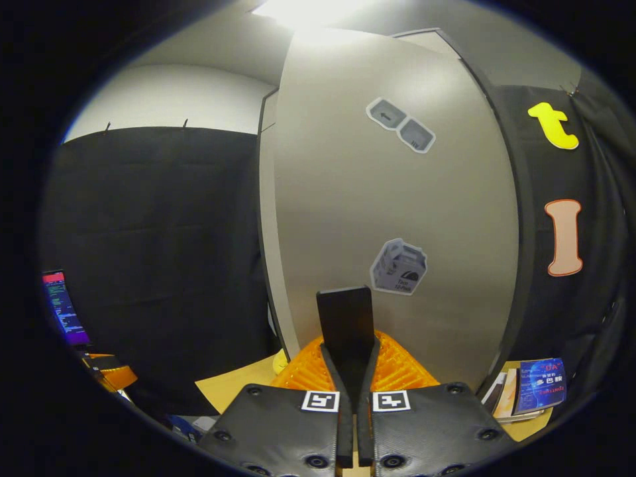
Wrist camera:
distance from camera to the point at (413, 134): 6 inches.
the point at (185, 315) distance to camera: 36 inches.
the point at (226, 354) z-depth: 39 inches.
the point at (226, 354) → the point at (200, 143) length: 57 inches.
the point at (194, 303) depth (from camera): 38 inches.
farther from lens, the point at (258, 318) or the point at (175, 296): The point at (258, 318).
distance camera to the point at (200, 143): 43 inches.
